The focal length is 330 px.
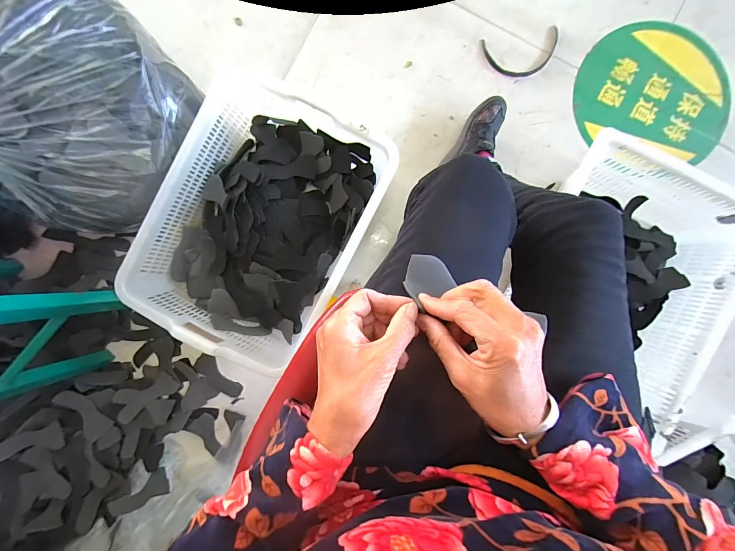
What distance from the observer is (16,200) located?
0.645m

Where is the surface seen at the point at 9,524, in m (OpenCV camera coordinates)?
(-0.766, 0.533, 0.708)

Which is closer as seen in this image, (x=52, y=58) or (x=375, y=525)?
(x=375, y=525)

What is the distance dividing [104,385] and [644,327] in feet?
4.147

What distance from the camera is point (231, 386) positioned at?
0.825m

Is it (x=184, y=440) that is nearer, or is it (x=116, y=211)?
(x=116, y=211)

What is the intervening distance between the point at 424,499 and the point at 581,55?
3.312 feet

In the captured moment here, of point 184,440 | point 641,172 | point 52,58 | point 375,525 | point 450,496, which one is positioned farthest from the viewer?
point 184,440

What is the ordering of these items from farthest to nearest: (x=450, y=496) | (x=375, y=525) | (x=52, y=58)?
1. (x=52, y=58)
2. (x=450, y=496)
3. (x=375, y=525)

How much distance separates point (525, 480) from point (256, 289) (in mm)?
630

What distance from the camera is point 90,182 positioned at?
639mm

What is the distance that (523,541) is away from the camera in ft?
0.643

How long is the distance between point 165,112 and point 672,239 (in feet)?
3.796

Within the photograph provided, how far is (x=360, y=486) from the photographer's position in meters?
0.270

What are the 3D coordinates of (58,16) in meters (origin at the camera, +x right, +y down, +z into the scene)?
(-0.531, -0.445, 0.569)

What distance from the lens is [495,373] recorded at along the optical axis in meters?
0.235

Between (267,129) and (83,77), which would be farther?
(267,129)

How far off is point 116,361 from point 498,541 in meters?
0.932

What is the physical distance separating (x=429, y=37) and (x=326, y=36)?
0.255 metres

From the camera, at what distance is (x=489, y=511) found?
0.240m

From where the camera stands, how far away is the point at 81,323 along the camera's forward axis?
768 millimetres

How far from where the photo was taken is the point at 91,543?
2.451 feet

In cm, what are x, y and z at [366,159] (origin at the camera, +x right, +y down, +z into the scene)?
(-0.1, -26.0, 74.6)
